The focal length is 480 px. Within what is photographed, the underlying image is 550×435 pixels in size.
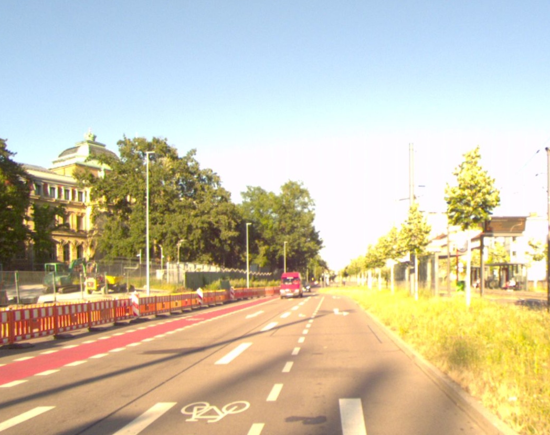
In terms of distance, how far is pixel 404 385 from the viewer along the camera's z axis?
6.85 m

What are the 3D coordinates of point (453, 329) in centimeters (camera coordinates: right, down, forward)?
(443, 273, 1110)

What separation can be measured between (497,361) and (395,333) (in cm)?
510

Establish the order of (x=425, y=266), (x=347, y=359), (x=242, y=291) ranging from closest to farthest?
(x=347, y=359)
(x=425, y=266)
(x=242, y=291)

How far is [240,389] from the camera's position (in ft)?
23.6

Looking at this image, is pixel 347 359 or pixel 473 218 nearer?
pixel 347 359

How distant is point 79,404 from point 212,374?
237 centimetres

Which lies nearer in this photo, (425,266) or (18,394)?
(18,394)

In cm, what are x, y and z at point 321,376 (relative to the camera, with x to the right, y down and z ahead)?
(83, 273, 786)

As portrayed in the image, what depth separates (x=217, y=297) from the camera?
3696 cm

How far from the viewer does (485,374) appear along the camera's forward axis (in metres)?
6.63

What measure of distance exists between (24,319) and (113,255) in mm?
67191

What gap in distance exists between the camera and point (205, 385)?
7.67 m

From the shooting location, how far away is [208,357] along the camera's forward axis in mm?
10677

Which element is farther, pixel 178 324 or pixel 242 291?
pixel 242 291

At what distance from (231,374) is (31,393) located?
10.7 ft

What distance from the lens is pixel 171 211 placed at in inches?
2856

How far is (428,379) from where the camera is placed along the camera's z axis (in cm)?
674

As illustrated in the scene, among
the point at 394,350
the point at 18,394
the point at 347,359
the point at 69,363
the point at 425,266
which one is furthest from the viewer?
the point at 425,266

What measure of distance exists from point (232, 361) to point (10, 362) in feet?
18.6

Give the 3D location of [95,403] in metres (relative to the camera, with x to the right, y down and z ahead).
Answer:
(-2.57, 2.71, 6.91)

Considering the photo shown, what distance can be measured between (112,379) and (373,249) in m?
38.1

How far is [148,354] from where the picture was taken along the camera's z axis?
38.3ft
